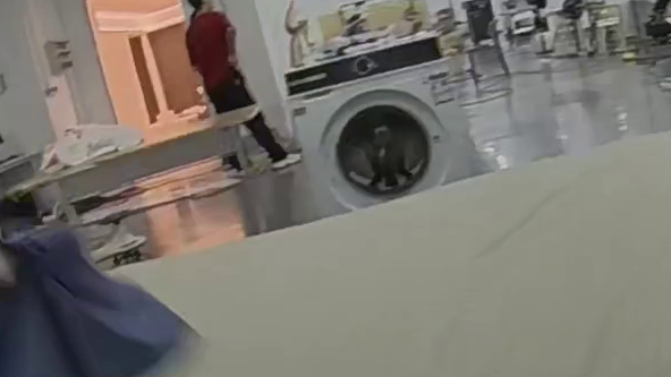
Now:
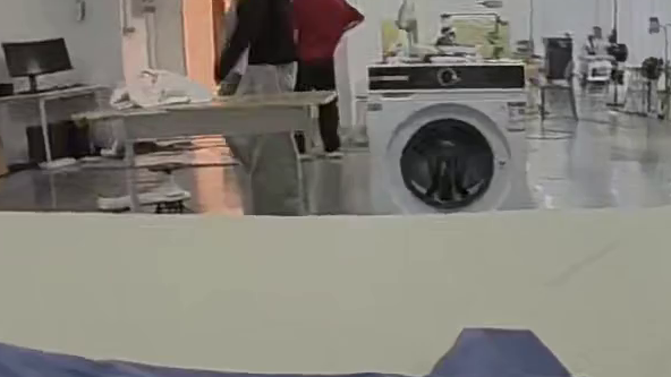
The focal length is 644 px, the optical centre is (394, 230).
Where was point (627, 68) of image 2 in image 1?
[549, 13]
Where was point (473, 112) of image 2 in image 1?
[397, 94]
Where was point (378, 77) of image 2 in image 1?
[295, 81]
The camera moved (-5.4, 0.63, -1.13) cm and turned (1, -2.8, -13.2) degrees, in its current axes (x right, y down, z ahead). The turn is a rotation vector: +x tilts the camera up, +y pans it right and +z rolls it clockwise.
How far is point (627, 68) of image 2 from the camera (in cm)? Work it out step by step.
Match in image 1: (549, 13)
Lens distortion: too large to triangulate
Estimated depth ≈ 757.4 cm
